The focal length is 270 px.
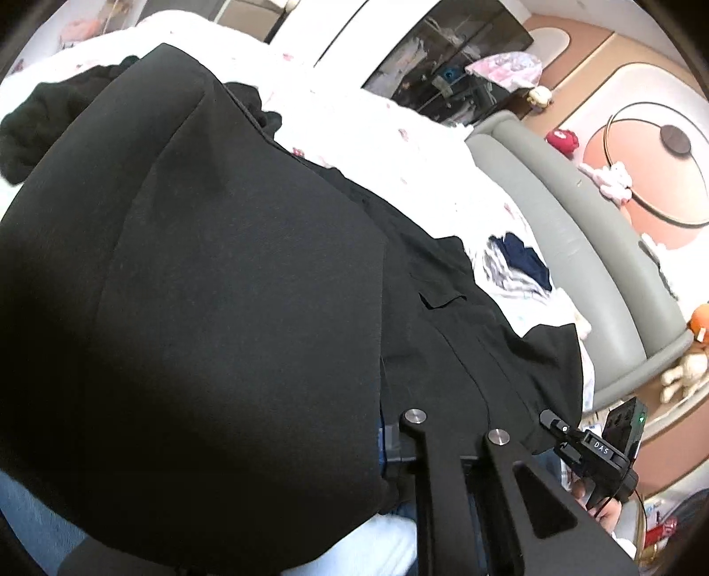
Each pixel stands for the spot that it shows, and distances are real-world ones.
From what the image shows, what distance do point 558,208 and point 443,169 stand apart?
1.882 ft

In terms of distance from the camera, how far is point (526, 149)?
103.0 centimetres

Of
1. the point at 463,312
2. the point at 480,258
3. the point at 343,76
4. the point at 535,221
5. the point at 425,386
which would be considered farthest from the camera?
the point at 343,76

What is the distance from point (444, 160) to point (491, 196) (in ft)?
0.760

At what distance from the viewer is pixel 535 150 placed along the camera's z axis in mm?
989

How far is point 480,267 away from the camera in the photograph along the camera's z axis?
619 mm

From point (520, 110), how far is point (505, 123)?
305mm

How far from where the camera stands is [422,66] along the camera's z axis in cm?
140.8

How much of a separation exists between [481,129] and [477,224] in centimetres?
97.7

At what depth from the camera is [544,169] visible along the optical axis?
94.5 cm

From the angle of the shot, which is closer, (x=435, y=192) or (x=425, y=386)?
(x=425, y=386)

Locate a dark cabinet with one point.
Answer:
(443, 67)

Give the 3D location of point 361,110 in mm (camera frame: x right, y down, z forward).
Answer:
(42, -638, 788)

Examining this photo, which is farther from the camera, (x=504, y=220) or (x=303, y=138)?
(x=504, y=220)

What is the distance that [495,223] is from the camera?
2.599 ft

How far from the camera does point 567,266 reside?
2.611 ft

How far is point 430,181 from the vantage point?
0.746 meters

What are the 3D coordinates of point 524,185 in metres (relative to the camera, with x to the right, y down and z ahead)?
(0.809, -0.513, 1.005)

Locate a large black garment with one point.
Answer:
(231,284)
